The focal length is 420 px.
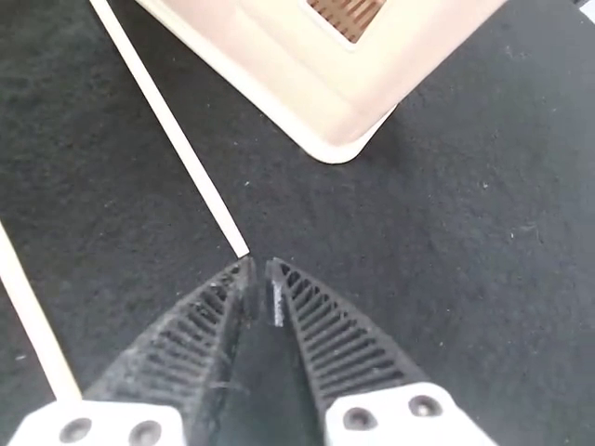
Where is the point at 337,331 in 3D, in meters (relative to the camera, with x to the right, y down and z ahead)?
(0.011, 0.027, 0.100)

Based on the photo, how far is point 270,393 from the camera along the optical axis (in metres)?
0.150

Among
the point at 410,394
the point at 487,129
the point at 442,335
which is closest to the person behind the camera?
the point at 410,394

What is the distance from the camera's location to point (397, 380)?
86 millimetres

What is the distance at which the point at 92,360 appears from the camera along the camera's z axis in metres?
0.135

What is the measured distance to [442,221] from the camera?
0.201 m

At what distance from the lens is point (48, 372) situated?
0.427 feet

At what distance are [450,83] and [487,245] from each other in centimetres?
9.5

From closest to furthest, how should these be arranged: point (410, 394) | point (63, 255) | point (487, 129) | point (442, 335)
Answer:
1. point (410, 394)
2. point (63, 255)
3. point (442, 335)
4. point (487, 129)

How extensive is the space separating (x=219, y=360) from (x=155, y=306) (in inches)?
2.34

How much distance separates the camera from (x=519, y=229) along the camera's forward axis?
217 mm

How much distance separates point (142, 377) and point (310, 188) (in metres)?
0.113

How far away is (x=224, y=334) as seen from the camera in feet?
0.332

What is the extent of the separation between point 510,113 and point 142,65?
0.670 ft

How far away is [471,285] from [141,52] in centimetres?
17.8

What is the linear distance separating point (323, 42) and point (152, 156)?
3.03 inches

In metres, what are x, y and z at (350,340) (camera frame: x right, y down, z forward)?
(0.013, 0.028, 0.097)

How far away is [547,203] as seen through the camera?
0.759ft

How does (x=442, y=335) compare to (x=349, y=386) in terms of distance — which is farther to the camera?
(x=442, y=335)

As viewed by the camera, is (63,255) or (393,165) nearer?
(63,255)

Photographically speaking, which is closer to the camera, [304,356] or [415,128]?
[304,356]

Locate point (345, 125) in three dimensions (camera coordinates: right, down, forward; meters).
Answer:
(0.022, -0.038, 0.177)

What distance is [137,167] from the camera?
6.30 inches
